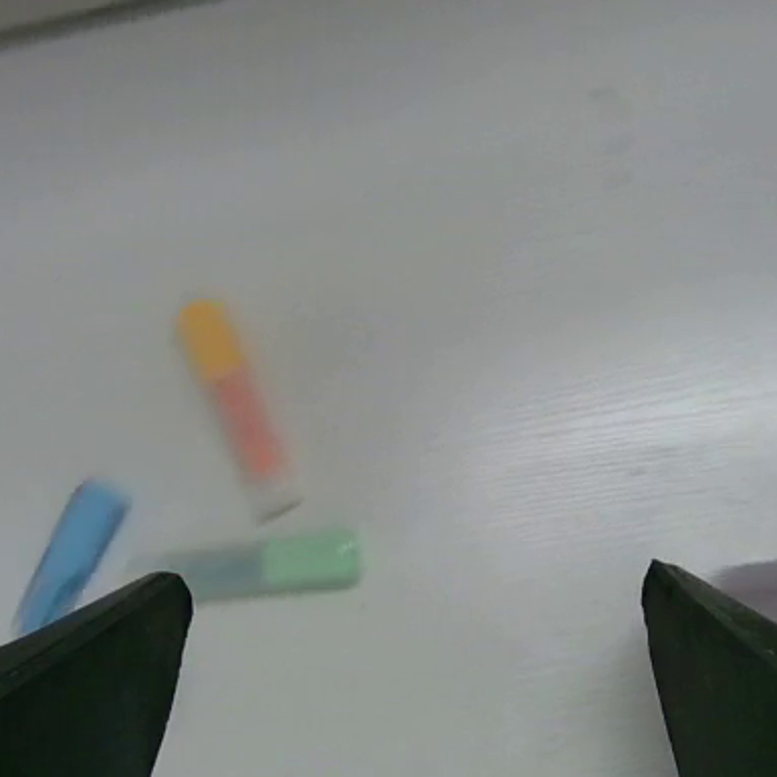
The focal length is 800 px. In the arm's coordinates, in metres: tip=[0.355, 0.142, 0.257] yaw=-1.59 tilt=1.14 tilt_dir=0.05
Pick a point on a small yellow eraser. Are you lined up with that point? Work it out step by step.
Small yellow eraser: pixel (216, 354)
Going straight down, the gripper lands at: (505, 653)
Offset right in the image ≈ -0.144 m
Offset up in the image ≈ 0.153 m
Image right, in the arm's axes = (cos(yaw), sin(yaw)) = (cos(-1.59), sin(-1.59)) = (-0.019, -1.000)
Image up, in the arm's axes = (-sin(yaw), cos(yaw)) = (1.000, -0.019)
Move = offset right × image right + offset up × image up = -0.144 × (-0.019, -1.000) + 0.153 × (1.000, -0.019) = (0.156, 0.141) m
New position = tip + move = (0.355, 0.142) + (0.156, 0.141) = (0.511, 0.283) m
Length of the move = √(0.156² + 0.141²) = 0.210 m
Lined up (within 0.02 m)? 0.210 ≥ 0.02, so no
